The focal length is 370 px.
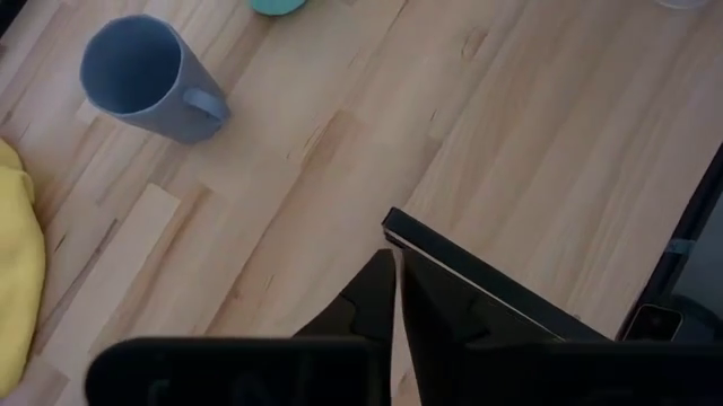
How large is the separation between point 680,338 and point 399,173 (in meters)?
0.27

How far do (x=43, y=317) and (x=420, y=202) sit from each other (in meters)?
0.40

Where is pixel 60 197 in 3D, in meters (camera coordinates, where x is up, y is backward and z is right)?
(0.009, -0.385, -0.323)

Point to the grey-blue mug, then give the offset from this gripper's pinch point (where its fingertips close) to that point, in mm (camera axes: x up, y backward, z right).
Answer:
(148, 79), offset (142, -242, -219)

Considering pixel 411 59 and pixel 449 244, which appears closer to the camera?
pixel 449 244

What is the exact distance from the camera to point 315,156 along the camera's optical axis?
374 mm

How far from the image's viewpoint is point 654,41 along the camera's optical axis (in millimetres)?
334

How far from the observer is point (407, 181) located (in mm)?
366

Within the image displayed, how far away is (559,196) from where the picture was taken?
319mm

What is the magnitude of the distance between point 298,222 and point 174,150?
155 mm

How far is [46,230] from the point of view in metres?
0.38

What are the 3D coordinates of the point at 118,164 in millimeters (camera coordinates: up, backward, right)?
(45, -386, -262)

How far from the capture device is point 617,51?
1.093 feet

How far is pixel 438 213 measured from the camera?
31.8 centimetres

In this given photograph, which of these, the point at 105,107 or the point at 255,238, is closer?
the point at 105,107

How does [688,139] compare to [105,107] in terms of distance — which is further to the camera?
[688,139]

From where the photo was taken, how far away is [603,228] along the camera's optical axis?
31.5 cm
